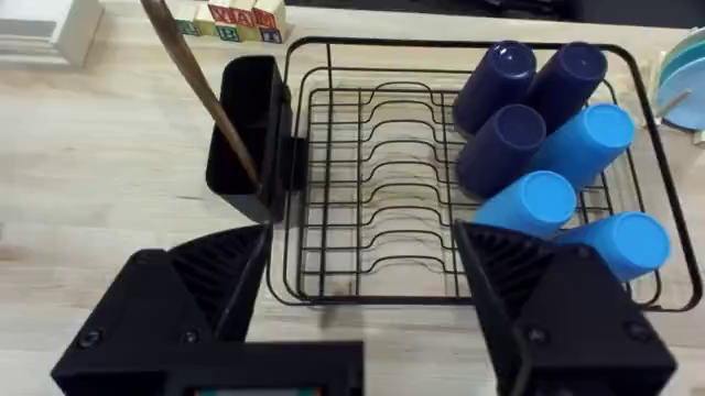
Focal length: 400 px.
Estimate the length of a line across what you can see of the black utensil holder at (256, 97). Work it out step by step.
True size: about 16.2 cm
Opposite edges: (245, 215), (273, 57)
Size in pixels = sqrt((273 - 245)^2 + (215 - 57)^2) = 160 px
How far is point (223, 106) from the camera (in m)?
0.395
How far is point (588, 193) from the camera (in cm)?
49.8
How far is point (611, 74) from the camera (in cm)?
56.5
